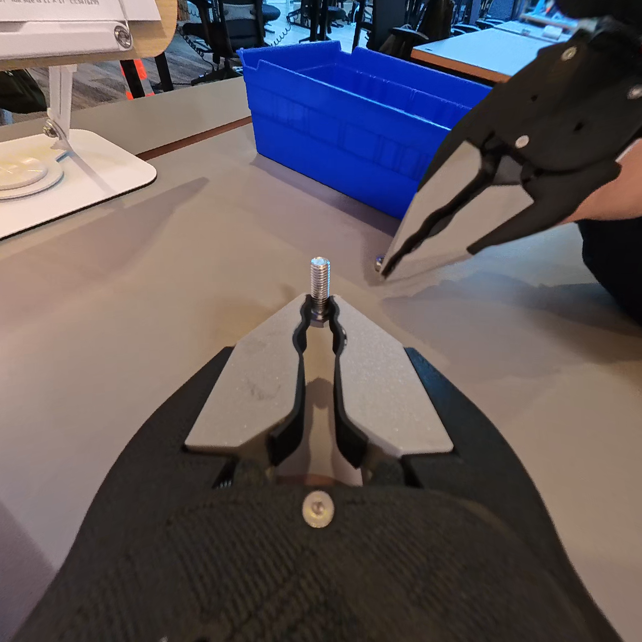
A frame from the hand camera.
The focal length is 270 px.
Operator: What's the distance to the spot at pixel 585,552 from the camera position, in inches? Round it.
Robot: About 6 in
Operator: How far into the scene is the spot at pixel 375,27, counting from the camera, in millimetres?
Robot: About 1648 mm
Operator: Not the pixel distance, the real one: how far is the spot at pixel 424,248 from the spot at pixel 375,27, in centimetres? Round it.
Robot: About 229 cm
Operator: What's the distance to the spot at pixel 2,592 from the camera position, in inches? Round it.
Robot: About 5 in
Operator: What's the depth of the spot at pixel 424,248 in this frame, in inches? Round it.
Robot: About 8 in
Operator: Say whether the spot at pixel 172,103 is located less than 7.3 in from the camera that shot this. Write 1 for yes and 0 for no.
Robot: 0
